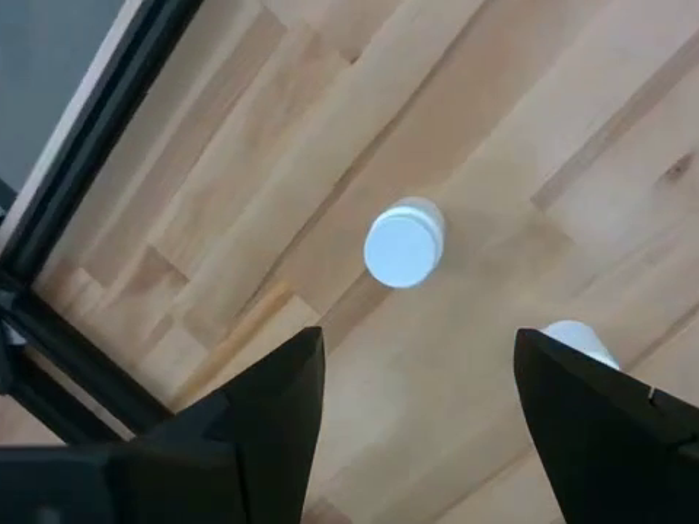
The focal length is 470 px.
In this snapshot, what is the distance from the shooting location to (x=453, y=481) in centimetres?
34.9

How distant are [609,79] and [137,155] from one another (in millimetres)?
320

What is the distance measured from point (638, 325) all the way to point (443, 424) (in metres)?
0.150

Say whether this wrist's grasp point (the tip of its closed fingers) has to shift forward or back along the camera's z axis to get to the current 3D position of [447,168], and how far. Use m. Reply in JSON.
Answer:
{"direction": "forward", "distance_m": 0.199}

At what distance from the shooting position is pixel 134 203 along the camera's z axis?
361 millimetres

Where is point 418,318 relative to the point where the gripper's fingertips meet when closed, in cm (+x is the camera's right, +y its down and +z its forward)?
(3.2, 1.9, 22.1)

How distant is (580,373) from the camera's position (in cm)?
7.8

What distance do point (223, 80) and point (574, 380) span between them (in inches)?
12.44

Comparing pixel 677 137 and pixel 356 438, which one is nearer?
pixel 677 137

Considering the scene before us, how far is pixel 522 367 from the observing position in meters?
0.099

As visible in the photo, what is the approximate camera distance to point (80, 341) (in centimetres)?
39.2

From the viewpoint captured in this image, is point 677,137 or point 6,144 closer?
point 677,137

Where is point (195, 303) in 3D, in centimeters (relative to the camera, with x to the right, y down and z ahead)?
(-11.8, 3.2, 37.2)

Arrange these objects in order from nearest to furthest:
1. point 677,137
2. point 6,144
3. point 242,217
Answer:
1. point 677,137
2. point 242,217
3. point 6,144

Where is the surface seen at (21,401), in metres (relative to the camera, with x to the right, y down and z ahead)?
(-0.268, 0.114, 0.398)

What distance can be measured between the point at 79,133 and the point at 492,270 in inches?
11.79

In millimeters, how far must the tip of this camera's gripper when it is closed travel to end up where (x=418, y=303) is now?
221

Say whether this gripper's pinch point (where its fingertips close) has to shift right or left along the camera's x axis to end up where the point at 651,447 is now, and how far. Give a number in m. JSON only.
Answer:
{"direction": "right", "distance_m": 0.022}

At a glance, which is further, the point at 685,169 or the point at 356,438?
the point at 356,438

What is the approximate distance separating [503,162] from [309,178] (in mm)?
131

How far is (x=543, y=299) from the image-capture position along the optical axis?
302mm

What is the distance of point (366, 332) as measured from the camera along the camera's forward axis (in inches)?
13.45

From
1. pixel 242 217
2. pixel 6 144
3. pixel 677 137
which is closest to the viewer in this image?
pixel 677 137

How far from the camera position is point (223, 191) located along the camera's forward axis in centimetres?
35.0

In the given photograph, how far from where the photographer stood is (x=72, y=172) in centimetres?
35.0

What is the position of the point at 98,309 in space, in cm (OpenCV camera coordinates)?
(-20.0, 3.8, 38.8)

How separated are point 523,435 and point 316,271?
0.624 feet
